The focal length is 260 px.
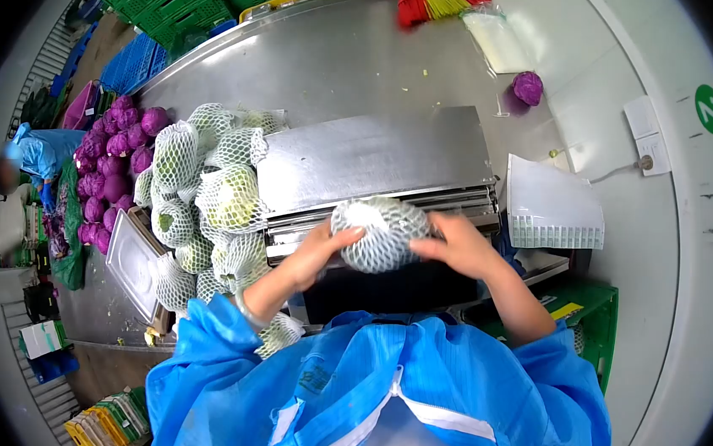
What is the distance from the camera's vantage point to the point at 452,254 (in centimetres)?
30.0

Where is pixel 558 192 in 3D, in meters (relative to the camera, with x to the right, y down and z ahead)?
(0.540, -0.088, 0.540)

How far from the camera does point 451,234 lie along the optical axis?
1.026ft

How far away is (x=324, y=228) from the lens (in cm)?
36.7

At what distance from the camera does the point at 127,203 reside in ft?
2.08

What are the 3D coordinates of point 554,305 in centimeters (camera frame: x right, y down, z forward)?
(53.3, 21.4, 52.1)

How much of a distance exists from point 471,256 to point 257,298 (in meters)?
0.28

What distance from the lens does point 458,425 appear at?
0.456ft

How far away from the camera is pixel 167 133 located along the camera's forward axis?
1.474 feet

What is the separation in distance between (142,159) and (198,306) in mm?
709

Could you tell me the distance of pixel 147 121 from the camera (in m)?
0.62

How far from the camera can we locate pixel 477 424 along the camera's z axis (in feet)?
0.45

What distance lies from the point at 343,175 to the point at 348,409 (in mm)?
416

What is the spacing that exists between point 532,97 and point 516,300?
2.077 feet

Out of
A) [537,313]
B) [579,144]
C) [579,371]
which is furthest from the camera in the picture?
[579,144]

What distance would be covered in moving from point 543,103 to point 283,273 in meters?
0.92

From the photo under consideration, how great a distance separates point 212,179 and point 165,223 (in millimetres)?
173

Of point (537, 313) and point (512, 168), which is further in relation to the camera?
point (512, 168)

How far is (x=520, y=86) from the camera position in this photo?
0.58 meters

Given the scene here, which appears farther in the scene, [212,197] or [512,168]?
[512,168]

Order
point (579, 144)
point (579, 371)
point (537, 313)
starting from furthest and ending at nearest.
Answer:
point (579, 144) → point (537, 313) → point (579, 371)

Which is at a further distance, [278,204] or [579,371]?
[278,204]

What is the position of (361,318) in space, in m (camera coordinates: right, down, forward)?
(0.010, 0.191, 0.497)
